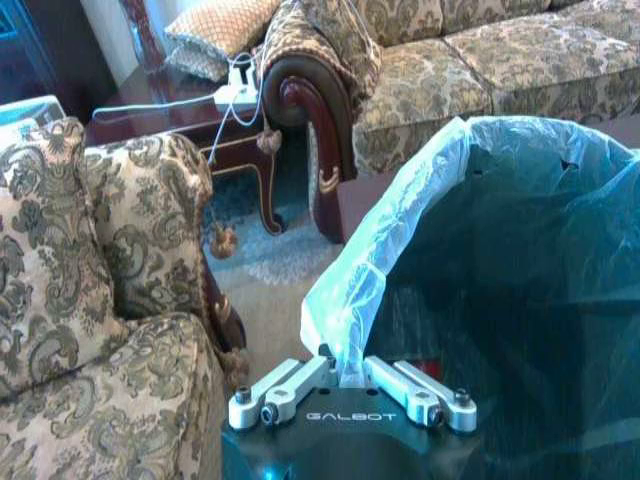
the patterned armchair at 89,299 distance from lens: 67.8 cm
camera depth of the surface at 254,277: 141.6 cm
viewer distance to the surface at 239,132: 124.7 cm
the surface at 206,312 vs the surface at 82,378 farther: the surface at 206,312
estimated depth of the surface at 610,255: 22.3 cm
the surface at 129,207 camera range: 72.5 cm
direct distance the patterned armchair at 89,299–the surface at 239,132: 72.0 cm
